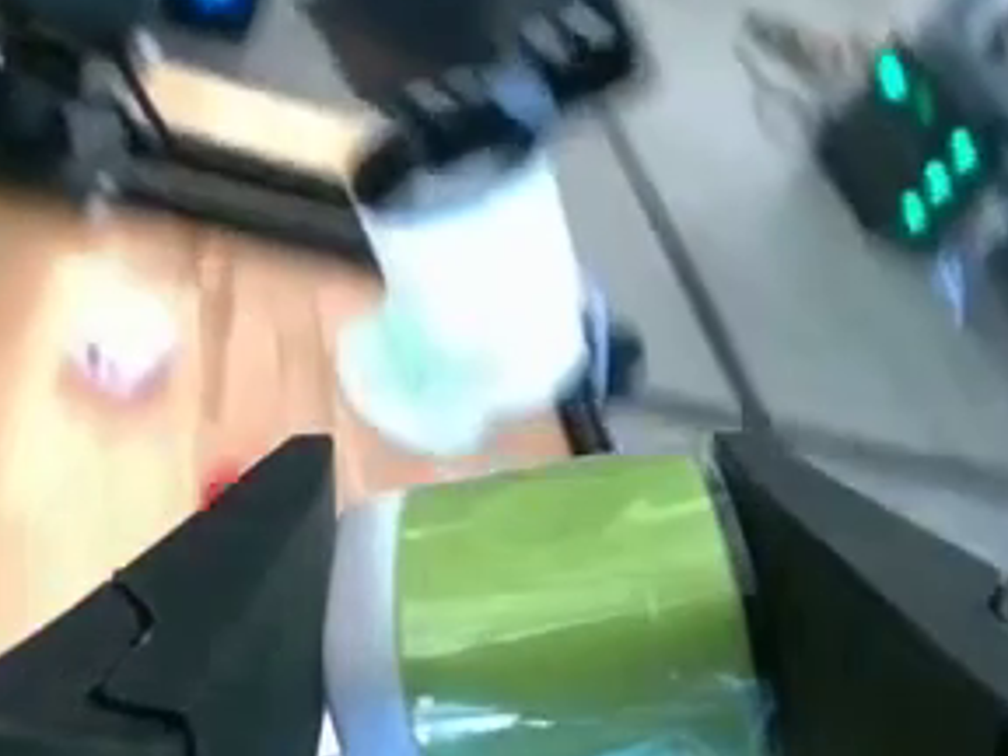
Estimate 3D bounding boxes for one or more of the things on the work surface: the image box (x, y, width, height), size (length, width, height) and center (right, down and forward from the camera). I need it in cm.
1. pink and white object: [70, 294, 108, 105], [7.4, 5.0, 2.1], [-20.2, -2.5, 60.5] cm

